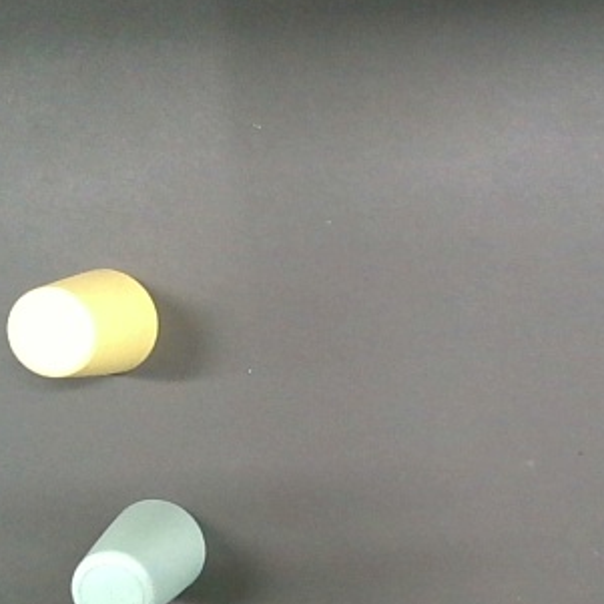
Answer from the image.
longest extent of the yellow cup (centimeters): 10
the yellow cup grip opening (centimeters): 6
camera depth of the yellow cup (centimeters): 48
